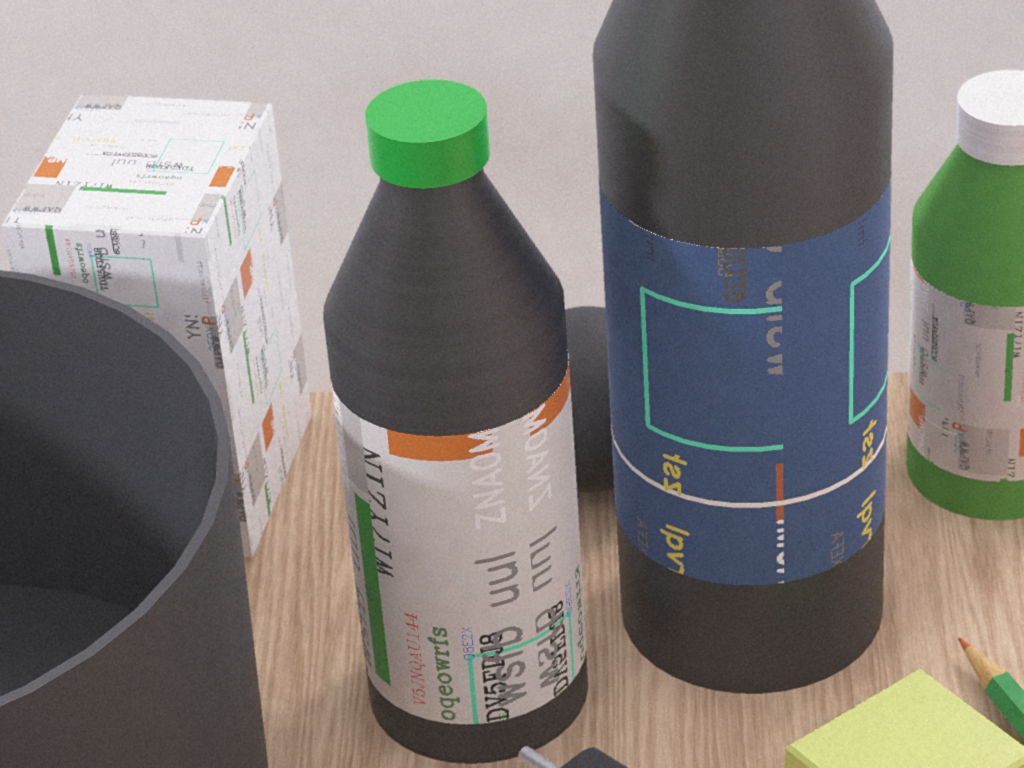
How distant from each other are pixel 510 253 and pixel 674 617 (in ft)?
0.447

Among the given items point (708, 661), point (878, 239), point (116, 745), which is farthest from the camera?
point (708, 661)

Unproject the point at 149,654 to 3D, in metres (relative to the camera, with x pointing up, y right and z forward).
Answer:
(-0.064, -0.086, 0.683)

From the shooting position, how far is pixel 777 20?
2.277ft

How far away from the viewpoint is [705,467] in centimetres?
76.4

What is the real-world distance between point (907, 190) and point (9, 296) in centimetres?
44.8

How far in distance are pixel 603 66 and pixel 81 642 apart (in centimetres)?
24.4

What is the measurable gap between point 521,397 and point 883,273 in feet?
0.338

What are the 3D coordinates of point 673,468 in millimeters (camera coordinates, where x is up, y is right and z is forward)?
(-23, 43, 770)

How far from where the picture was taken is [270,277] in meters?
0.869

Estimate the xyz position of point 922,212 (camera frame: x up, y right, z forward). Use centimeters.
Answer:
(4.9, 11.8, 82.8)

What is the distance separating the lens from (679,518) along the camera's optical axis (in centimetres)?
78.0

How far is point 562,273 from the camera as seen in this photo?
1160mm

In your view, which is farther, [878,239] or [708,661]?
[708,661]

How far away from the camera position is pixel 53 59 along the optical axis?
1108mm

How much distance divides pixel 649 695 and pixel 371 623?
85 millimetres

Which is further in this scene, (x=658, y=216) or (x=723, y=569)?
(x=723, y=569)

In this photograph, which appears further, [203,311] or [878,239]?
[203,311]

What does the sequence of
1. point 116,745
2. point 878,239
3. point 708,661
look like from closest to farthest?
point 116,745
point 878,239
point 708,661

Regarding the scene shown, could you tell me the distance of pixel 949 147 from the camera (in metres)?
1.120

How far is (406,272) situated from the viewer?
712mm

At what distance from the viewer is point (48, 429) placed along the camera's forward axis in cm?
82.2

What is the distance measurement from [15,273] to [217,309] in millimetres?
59
